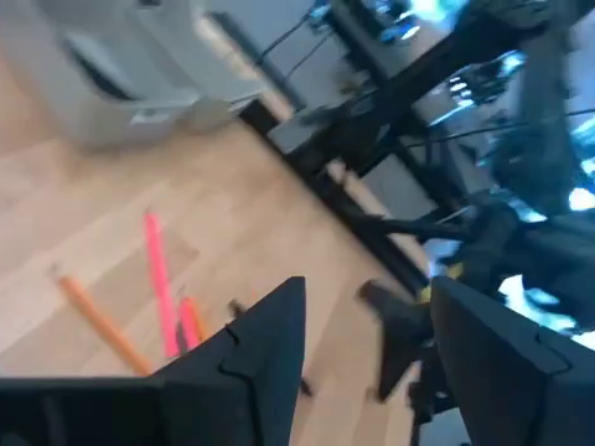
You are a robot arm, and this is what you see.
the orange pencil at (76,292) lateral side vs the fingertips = Left.
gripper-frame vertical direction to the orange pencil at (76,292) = Down.
